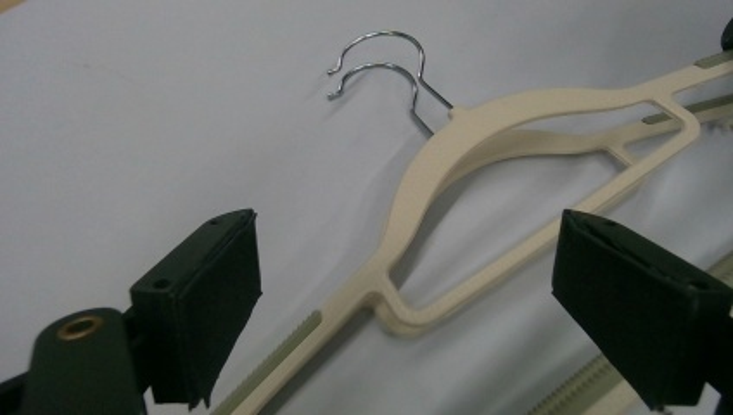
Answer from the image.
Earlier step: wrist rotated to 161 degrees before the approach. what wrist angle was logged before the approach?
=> The wrist was rotated to 161 degrees.
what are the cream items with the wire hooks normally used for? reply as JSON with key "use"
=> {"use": "hanging clothes"}
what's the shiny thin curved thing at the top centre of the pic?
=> metal hanger hooks
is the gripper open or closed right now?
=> The gripper is open, with its two jaws apart.
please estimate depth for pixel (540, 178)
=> 7.7 inches.
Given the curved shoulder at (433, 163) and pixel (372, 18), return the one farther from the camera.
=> Pixel (372, 18).
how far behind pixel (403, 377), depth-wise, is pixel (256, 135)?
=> 2.4 inches.
